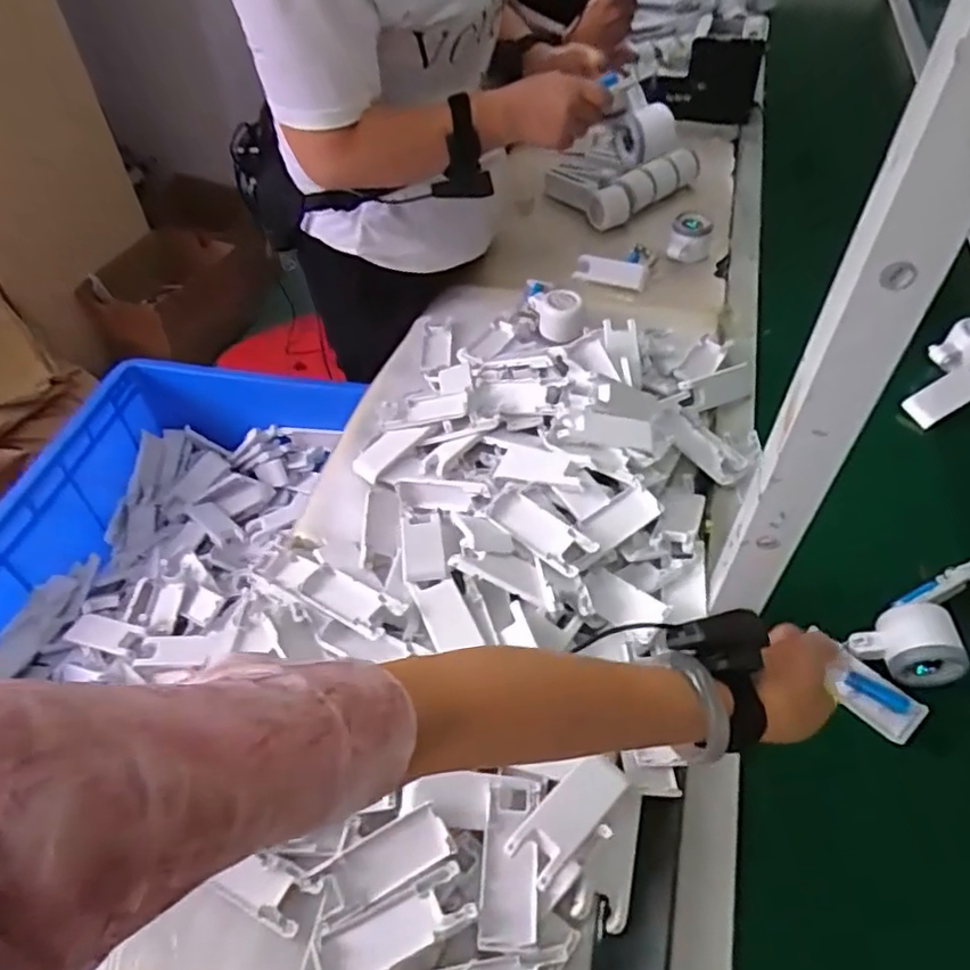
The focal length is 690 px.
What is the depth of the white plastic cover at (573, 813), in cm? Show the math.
Edges: (603, 756), (511, 857)
True size ≈ 9.7 cm
Apparent size = √((603 − 511)² + (857 − 756)²) = 137 px
Distance from the camera = focal length × true size ÷ apparent size = 690 × 9.7 ÷ 137 = 48.9 cm
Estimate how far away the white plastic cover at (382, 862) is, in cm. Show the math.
Edges: (323, 911), (449, 833)
True size ≈ 10.3 cm
Apparent size = √((449 − 323)² + (911 − 833)²) = 148 px
Distance from the camera = focal length × true size ÷ apparent size = 690 × 10.3 ÷ 148 = 48.0 cm
